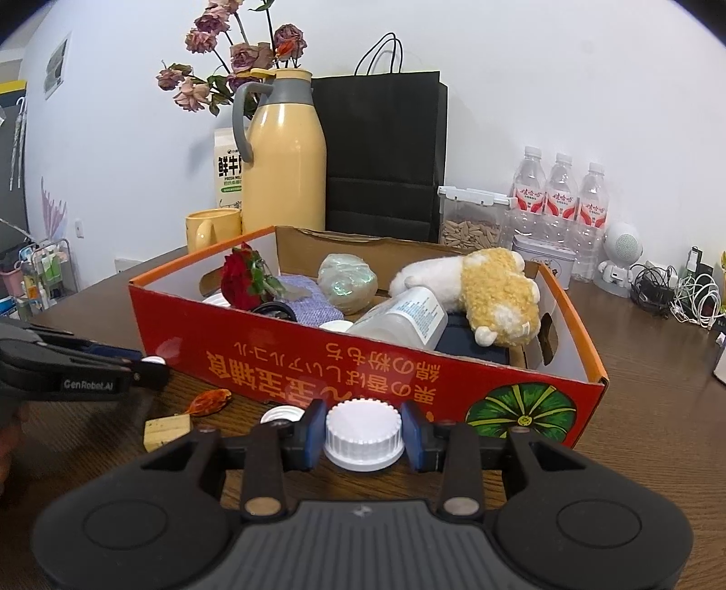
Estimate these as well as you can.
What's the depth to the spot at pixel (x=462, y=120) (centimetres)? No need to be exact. 53 centimetres
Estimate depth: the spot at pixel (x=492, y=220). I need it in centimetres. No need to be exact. 47 centimetres
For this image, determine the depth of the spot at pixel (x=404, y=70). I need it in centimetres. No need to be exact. 51 centimetres
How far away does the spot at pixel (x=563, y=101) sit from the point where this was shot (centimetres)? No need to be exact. 43 centimetres
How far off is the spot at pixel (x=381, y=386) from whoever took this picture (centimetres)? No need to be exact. 17 centimetres
